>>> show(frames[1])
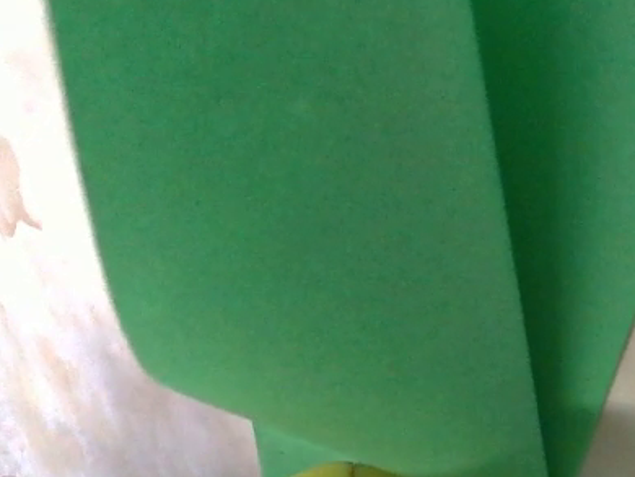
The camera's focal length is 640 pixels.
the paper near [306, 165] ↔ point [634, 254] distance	0.029 metres
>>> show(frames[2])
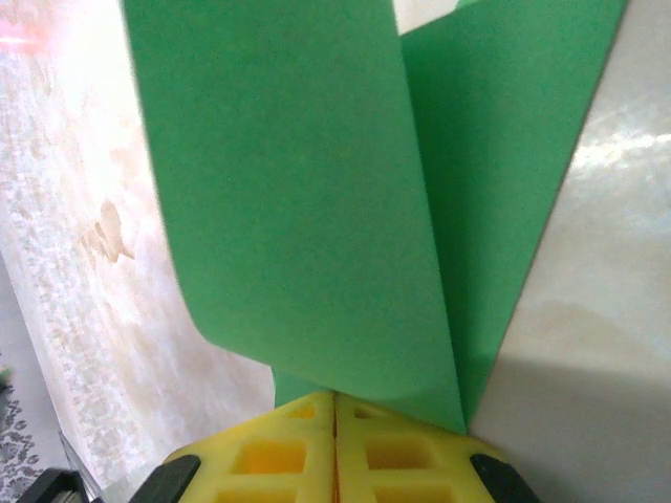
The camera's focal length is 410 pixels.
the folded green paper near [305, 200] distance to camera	0.055 metres
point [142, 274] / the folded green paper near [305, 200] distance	0.133 metres
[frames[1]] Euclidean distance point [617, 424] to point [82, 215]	0.120 metres
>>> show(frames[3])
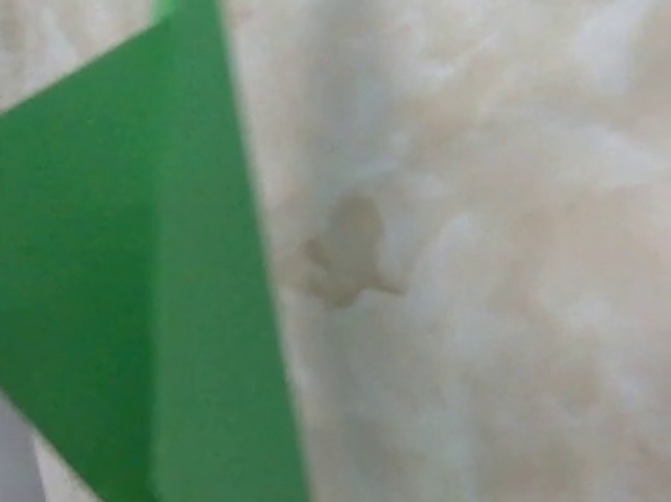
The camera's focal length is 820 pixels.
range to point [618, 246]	0.134 metres
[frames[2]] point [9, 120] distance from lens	0.277 metres
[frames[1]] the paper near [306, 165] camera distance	0.055 metres
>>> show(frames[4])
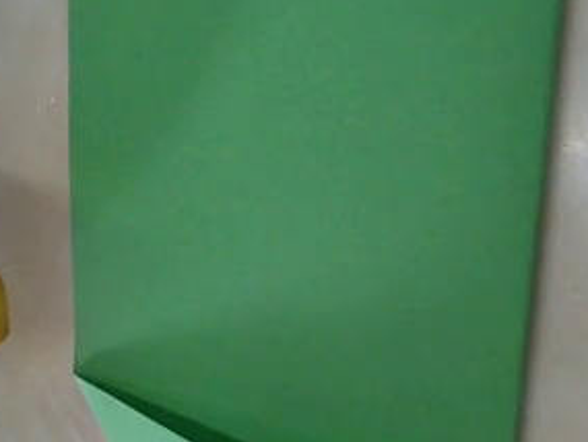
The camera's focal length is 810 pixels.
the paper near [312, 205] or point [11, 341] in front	the paper near [312, 205]
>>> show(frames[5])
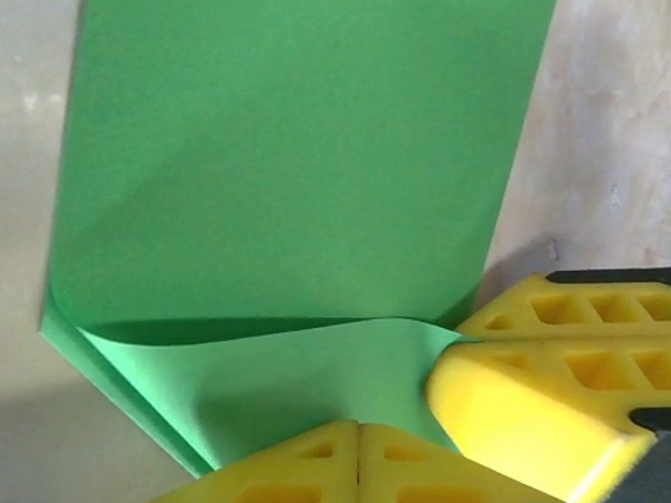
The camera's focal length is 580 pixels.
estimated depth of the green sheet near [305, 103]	0.081 metres
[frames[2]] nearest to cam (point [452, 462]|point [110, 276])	point [452, 462]
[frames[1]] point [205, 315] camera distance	0.062 metres
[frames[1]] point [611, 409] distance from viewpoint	0.060 metres
